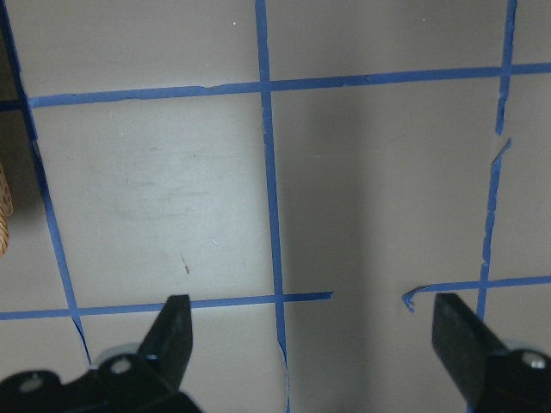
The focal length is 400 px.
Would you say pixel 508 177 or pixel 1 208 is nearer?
pixel 1 208

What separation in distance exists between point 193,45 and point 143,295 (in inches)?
11.13

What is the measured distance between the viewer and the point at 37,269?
456mm

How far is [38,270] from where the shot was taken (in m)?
0.46

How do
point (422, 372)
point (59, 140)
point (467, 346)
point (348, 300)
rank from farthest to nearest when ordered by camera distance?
point (422, 372) → point (348, 300) → point (59, 140) → point (467, 346)

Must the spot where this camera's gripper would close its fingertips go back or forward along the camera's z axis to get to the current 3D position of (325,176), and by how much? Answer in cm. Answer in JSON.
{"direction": "forward", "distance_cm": 27.2}

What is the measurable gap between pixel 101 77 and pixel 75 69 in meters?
0.03

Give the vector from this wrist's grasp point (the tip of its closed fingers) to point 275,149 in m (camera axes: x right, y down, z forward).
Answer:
(-0.018, -0.097, 0.262)

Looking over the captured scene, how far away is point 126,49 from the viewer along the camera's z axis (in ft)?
1.27

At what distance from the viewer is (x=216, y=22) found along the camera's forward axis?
38.2 centimetres

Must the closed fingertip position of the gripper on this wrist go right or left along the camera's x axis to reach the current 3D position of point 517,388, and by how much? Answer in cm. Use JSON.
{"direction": "right", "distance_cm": 4.0}

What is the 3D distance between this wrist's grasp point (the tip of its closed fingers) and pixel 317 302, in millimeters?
329

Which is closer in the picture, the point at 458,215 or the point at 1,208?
the point at 1,208

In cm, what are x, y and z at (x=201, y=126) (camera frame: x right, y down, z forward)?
(-8.3, -8.1, 41.2)

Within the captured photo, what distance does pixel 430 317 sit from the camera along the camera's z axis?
19.20 inches

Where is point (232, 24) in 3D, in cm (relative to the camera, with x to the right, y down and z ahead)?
(-4.7, -17.2, 38.3)

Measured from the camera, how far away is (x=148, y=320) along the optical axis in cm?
48.0

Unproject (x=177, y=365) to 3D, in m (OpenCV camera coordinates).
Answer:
(-0.033, 0.050, 0.127)

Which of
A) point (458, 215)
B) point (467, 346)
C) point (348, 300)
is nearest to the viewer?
point (467, 346)

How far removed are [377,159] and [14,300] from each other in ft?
1.46

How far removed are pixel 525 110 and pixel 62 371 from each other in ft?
2.01

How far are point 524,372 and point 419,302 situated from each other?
0.41m

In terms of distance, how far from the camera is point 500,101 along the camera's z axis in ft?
1.35

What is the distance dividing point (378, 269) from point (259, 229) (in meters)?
0.15

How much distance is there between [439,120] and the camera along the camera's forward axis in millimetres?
415

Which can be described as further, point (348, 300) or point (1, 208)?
point (348, 300)

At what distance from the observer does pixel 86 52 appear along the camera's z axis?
1.271ft
